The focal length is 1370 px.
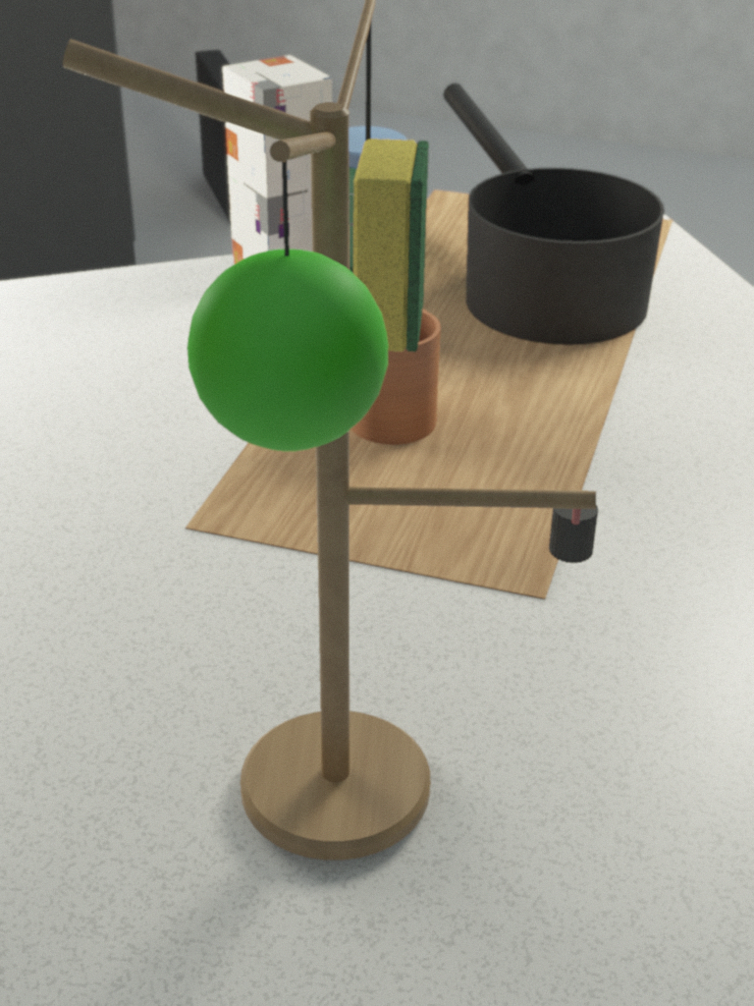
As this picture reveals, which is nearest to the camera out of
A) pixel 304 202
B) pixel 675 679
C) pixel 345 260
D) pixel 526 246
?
pixel 345 260

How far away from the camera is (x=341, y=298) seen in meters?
0.430

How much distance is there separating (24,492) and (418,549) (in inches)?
11.40

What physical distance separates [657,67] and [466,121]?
8.000 ft

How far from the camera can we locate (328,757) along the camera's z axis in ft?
2.369

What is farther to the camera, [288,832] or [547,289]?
[547,289]

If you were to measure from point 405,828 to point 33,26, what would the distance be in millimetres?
1980

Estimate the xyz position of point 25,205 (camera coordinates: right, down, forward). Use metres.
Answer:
(-0.642, -0.541, 2.490)

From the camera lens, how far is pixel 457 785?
749 millimetres

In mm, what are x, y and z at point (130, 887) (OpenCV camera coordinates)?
(-125, 194, 689)

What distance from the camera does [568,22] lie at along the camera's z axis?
3.562 metres

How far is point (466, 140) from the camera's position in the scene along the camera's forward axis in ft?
12.080

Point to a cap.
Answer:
(572, 535)

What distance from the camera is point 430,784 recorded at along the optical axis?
28.94 inches

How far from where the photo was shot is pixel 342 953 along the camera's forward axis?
658 mm

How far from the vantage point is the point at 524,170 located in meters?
1.248

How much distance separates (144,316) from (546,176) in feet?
1.275

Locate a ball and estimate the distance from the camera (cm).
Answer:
[287,350], 42.1 cm

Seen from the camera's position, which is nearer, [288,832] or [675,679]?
[288,832]
